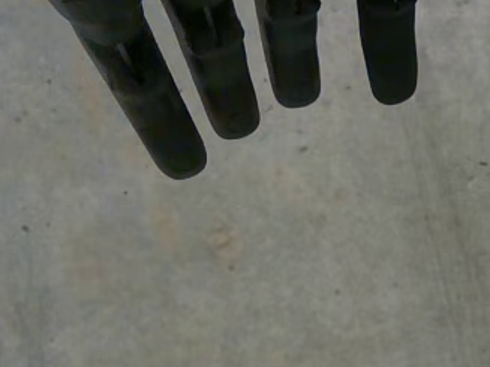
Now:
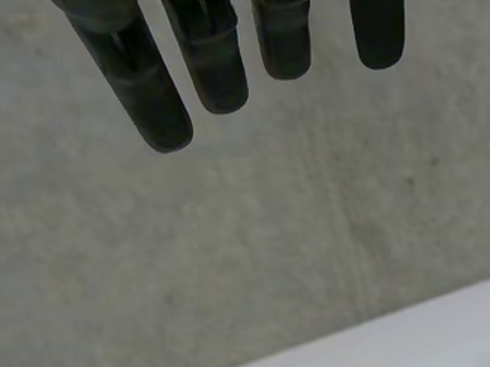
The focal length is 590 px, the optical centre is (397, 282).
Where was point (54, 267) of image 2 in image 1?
out of view
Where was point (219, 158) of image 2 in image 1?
[375, 354]
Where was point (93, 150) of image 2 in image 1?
[267, 350]
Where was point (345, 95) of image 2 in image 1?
out of view
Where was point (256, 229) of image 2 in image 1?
out of view
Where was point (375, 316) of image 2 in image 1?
out of view
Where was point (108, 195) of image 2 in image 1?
out of view
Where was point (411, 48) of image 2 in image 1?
out of view
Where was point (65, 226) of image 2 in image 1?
out of view
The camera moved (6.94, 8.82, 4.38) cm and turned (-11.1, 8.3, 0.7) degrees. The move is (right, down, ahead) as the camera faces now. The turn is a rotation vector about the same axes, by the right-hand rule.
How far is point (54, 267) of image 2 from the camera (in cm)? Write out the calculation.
Same point in image 1: out of view, so can't triangulate
Depth by eye ≈ 61.3 cm
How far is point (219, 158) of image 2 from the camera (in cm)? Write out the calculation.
Same point in image 1: (375, 354)
Lens distortion: small
Without the rotation = (375, 354) rotated by (11.1, -8.3, -0.7) degrees = (289, 240)
Parallax in y = 240 − 158 = 82 px
Pixels from centre = 240 − 282 = -42 px
Depth = (focal length × move down − pixels from centre × move ahead) / parallax = (590 × 8.82 − (-42) × 4.38) / 82 = (5203.8 − (-183.96)) / 82 = 5387.76 / 82 = 65.7 cm
